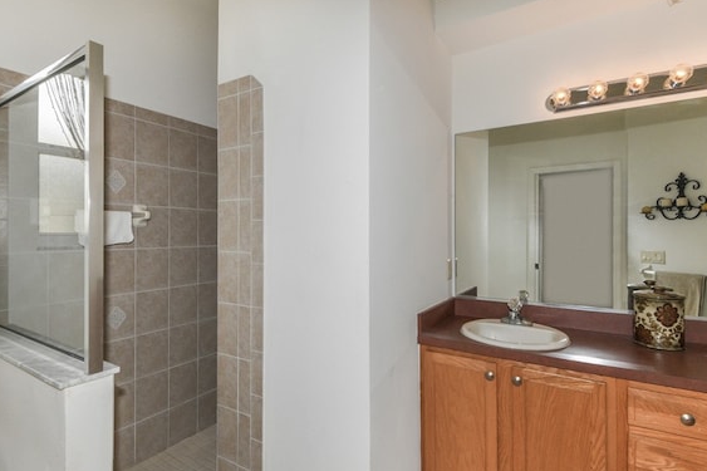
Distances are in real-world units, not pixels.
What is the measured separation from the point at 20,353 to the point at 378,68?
1692 millimetres

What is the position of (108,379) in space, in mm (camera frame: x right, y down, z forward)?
(-780, 461, 1149)

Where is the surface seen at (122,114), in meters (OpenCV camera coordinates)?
(-1.35, -0.70, 2.13)

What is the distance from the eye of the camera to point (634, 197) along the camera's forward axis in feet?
5.88

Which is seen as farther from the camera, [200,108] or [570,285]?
[200,108]

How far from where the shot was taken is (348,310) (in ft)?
4.67

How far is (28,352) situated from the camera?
51.0 inches

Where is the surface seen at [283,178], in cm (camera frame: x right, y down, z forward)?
(-31, -25, 161)

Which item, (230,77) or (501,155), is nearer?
(230,77)

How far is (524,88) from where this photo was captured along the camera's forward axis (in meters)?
2.09

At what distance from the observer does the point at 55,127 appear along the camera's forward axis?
130cm

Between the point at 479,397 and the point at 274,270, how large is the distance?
1.10 metres

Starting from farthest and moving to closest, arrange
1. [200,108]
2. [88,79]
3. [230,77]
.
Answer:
[200,108] > [230,77] > [88,79]

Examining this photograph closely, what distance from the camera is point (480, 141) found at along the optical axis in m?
2.24

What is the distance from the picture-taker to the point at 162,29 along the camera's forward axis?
93.2 inches

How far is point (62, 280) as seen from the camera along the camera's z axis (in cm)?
126

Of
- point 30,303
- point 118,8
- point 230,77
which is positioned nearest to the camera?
point 30,303

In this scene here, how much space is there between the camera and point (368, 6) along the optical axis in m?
1.41

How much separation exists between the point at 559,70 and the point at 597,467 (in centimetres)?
192

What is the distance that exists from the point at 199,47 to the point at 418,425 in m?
2.81

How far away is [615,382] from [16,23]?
3.05 meters

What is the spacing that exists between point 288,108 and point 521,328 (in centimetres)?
158

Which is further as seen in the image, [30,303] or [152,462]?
[152,462]
